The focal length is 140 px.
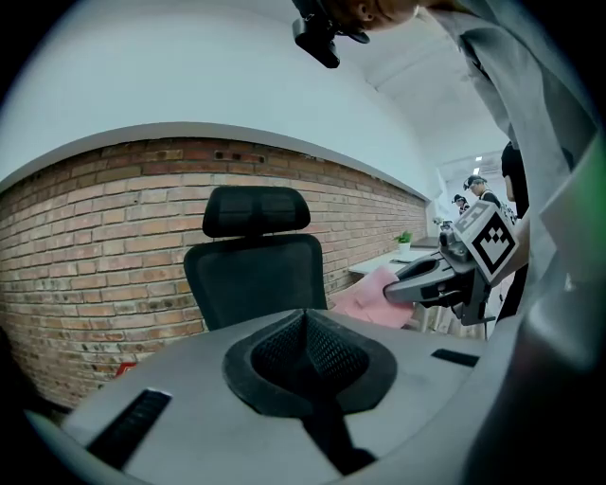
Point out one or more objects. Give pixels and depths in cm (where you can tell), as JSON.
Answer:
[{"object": "cloth", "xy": [364, 297]}, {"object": "chair", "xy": [254, 274], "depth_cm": 50.3}]

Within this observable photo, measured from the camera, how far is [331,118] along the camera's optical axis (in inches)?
31.85

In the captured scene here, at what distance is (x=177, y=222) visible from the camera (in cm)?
44.6

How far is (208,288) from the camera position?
41.2 cm

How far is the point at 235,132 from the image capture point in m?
0.46

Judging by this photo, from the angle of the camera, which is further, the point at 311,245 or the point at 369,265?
the point at 369,265

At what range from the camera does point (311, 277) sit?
24.60 inches

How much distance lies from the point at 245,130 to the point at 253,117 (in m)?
0.09

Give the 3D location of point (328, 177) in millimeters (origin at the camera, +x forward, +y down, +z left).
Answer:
(941, -436, -166)

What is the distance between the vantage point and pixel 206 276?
41.5cm

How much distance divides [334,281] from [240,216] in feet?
2.33

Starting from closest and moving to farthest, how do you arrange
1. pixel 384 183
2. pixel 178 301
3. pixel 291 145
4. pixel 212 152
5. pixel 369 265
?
pixel 178 301, pixel 212 152, pixel 291 145, pixel 369 265, pixel 384 183

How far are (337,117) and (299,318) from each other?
124.4 cm

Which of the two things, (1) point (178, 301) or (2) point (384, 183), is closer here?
(1) point (178, 301)

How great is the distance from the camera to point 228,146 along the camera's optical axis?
56.8 cm

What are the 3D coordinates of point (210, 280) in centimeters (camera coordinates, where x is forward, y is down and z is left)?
(42.0, 13.8, 31.4)

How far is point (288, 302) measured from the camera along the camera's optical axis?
1.816 feet

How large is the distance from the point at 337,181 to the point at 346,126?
0.45m
